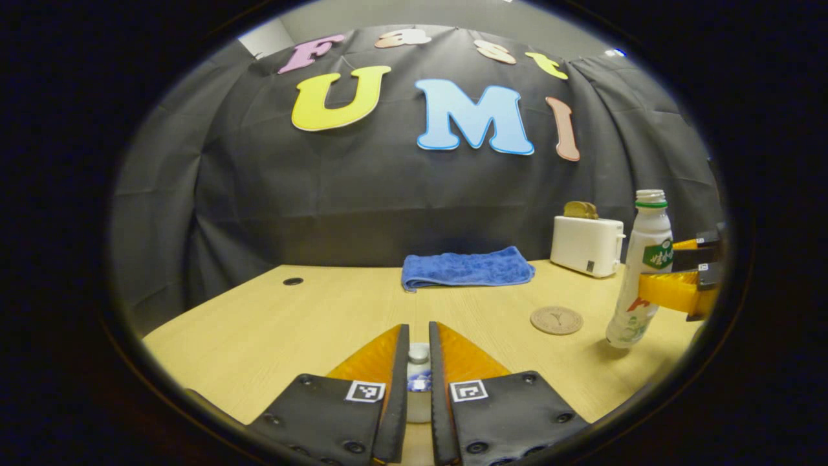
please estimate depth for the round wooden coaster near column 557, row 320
Approx. 9.5 in

